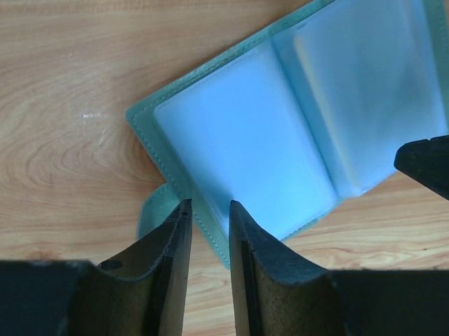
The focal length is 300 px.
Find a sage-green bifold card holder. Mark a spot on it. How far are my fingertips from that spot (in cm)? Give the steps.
Where the fingertips would meet: pixel (209, 206), depth ~ 14.9 cm
Sage-green bifold card holder: pixel (273, 132), depth ~ 14.9 cm
Forward = object depth - fingertip depth = 14.9 - 14.9 = 0.0 cm
Right of the fingertips ~ 3.2 cm
Down from the fingertips ~ -3.6 cm
Distance = sqrt(forward**2 + right**2 + down**2) = sqrt(0.0**2 + 3.2**2 + (-3.6)**2) = 4.8 cm
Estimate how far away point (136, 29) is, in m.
0.128
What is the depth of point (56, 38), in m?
0.124
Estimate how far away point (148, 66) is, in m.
0.134
